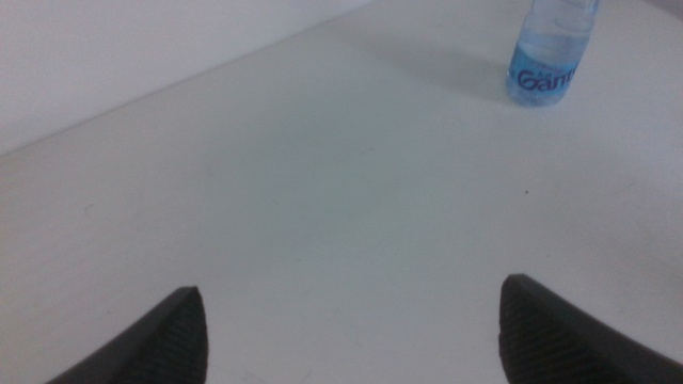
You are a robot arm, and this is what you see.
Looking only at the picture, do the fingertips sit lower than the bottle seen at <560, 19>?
yes
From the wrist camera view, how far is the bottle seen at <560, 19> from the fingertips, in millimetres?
about 419mm
